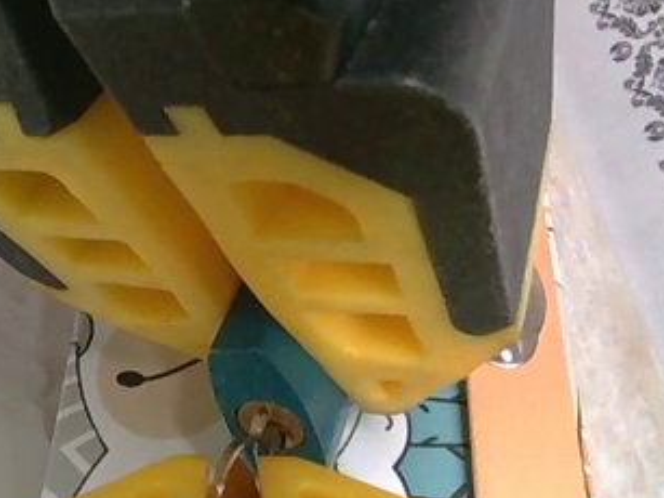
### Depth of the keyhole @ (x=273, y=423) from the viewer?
10.1 cm

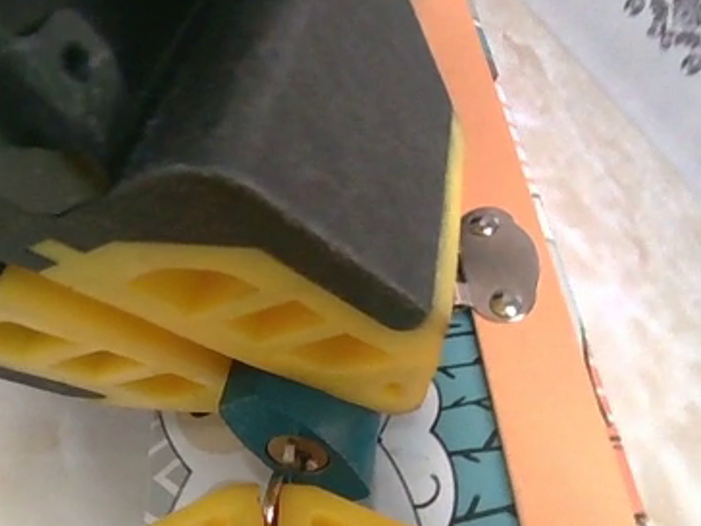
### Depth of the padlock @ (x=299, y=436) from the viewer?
9.7 cm

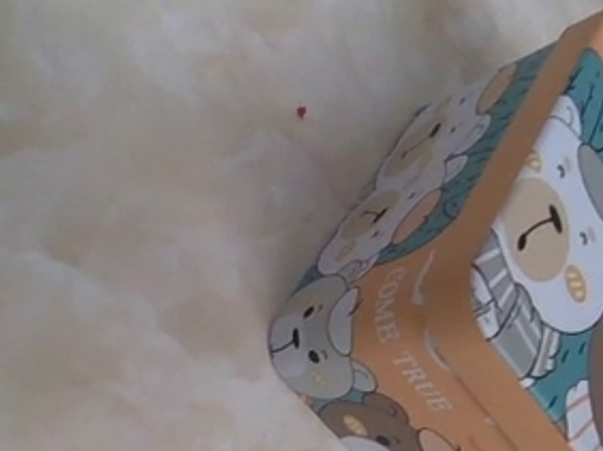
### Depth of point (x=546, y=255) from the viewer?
19.6 cm

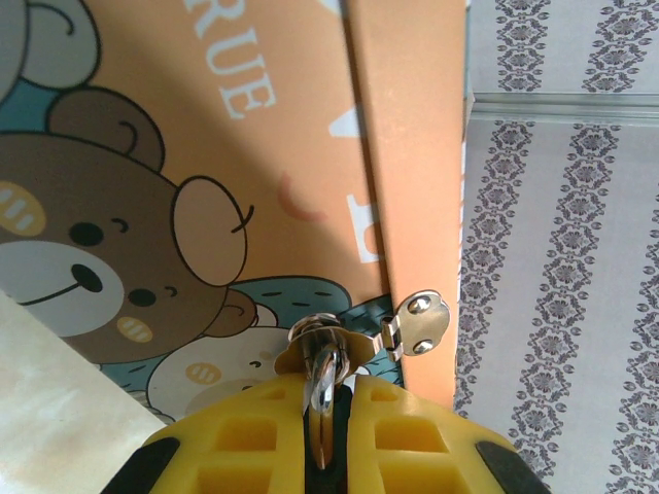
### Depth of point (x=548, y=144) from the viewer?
72.8 cm

